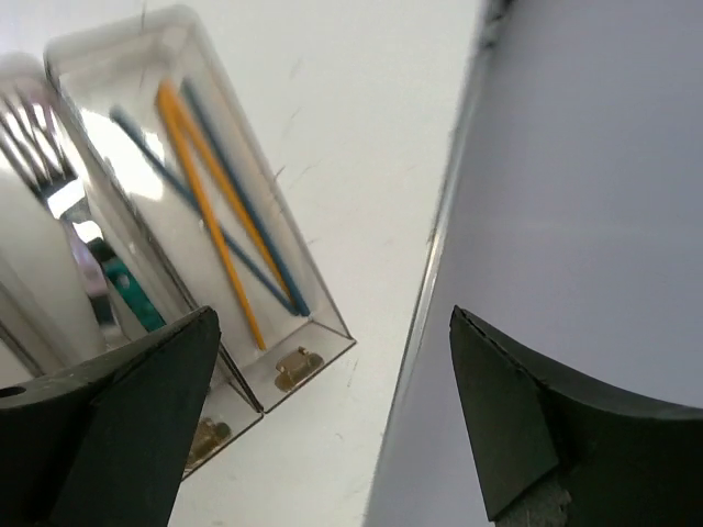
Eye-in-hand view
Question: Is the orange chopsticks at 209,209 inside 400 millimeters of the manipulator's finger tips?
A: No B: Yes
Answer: B: Yes

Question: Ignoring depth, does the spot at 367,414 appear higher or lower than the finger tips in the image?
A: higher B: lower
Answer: B: lower

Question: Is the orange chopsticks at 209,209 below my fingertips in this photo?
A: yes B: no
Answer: B: no

